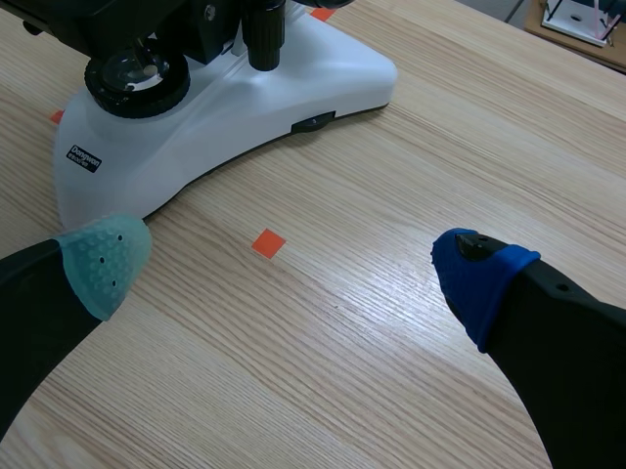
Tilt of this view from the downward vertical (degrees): 26
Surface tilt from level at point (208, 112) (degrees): 41
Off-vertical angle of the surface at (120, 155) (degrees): 68
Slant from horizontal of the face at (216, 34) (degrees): 80
